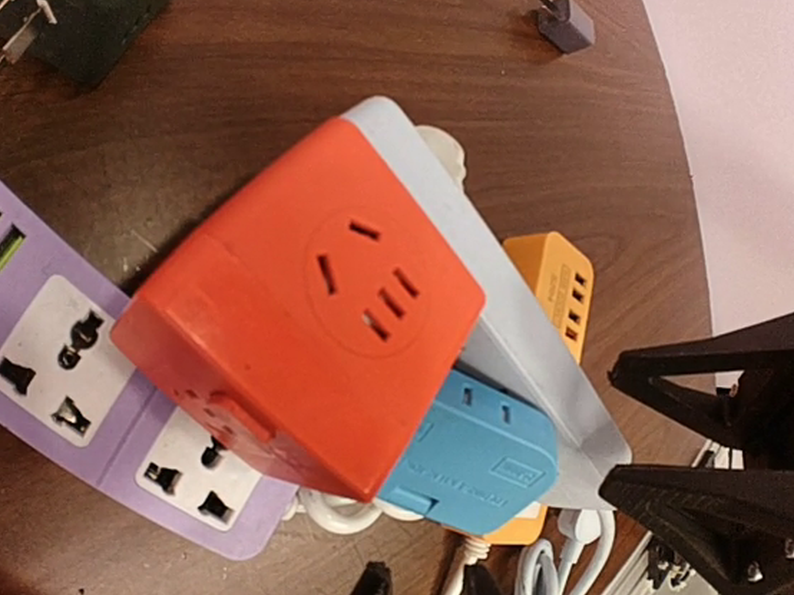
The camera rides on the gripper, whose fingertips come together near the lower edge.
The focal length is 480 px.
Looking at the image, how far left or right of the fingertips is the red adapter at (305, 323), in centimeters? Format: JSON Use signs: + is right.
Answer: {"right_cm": -2.2}
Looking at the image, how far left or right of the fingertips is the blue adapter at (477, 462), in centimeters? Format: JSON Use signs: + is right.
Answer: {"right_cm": 1.5}
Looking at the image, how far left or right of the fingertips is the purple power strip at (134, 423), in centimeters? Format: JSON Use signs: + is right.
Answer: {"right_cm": -7.9}
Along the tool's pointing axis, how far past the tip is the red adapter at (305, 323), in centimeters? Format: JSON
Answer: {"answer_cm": 1.3}
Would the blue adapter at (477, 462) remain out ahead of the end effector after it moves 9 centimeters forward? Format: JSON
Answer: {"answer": false}
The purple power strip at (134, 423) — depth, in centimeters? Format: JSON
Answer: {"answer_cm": 11.2}
